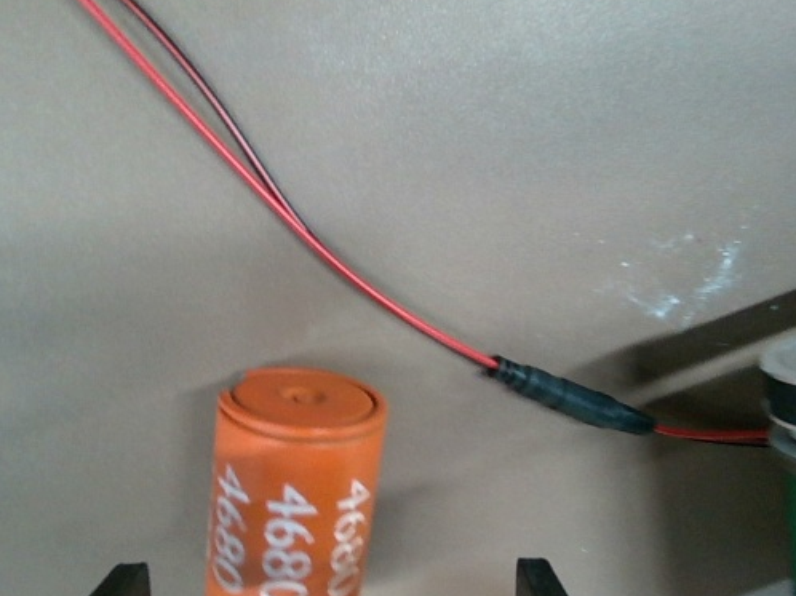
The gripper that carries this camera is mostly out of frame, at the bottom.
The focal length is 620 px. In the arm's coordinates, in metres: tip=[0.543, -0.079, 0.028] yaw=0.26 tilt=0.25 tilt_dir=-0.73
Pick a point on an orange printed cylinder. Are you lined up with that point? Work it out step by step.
Orange printed cylinder: at (288, 534)
Where the gripper would land: (337, 575)
Offset right in the image ≈ -0.011 m
Offset up in the image ≈ 0.016 m
Image right, in the arm's axes = (cos(yaw), sin(yaw)) = (cos(0.26), sin(0.26)) = (0.966, 0.257)
Image up, in the arm's axes = (-sin(yaw), cos(yaw)) = (-0.257, 0.966)
Move = offset right * image right + offset up * image up = -0.011 * (0.966, 0.257) + 0.016 * (-0.257, 0.966) = (-0.015, 0.013) m
New position = tip + move = (0.543, -0.079) + (-0.015, 0.013) = (0.528, -0.066) m
Distance to move = sqrt((-0.015)^2 + 0.013^2) = 0.01985 m
Lined up (within 0.02 m)? 0.01985 < 0.02, so yes
